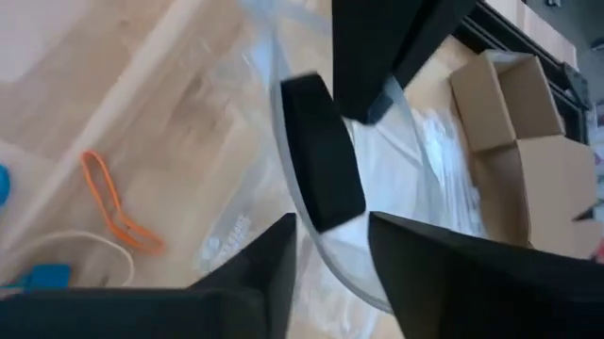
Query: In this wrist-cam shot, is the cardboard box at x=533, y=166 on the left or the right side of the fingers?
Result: It's right for the cardboard box at x=533, y=166.
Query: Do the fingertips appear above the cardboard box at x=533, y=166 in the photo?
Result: No.
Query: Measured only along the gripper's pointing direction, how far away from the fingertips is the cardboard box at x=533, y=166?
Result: The cardboard box at x=533, y=166: 21.3 cm.
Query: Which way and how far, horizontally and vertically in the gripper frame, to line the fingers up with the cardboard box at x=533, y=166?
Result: Move 23.7 cm right and 5.4 cm down.
